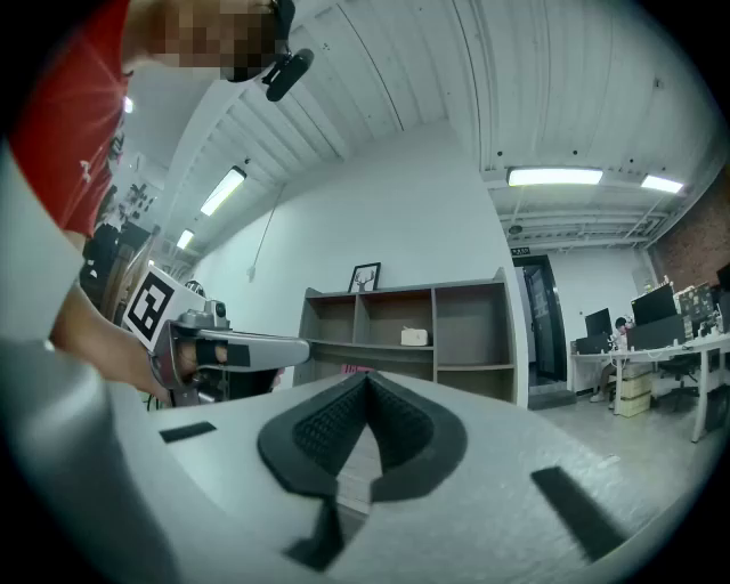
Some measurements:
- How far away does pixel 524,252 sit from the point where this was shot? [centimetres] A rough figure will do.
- 230 centimetres
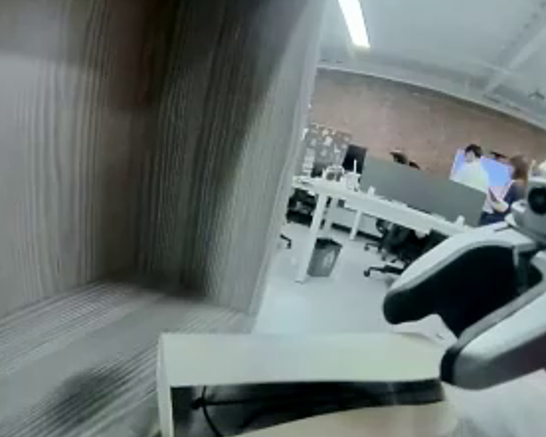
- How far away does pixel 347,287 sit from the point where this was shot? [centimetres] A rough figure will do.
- 248 centimetres
